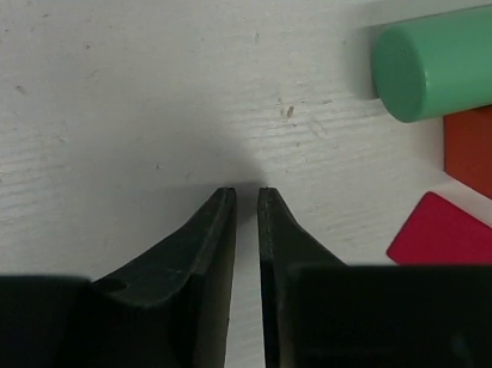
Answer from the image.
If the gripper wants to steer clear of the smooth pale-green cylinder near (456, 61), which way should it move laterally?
left
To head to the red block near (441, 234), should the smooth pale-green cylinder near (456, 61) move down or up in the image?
down
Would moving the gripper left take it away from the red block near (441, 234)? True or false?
true
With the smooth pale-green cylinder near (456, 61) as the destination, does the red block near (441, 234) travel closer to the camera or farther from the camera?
closer
